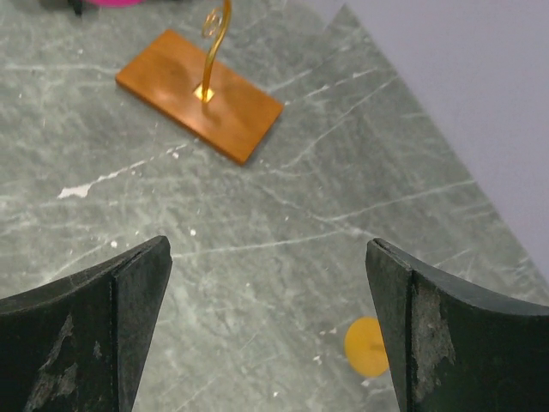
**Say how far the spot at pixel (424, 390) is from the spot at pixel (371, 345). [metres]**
0.396 metres

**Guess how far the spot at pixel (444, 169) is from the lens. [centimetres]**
About 59.7 centimetres from the camera.

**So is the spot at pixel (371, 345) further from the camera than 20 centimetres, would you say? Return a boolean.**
True

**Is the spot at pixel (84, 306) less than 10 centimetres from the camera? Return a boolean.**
True

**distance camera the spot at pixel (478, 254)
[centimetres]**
About 55.8 centimetres from the camera.

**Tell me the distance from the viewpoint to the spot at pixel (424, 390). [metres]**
0.093 metres from the camera.

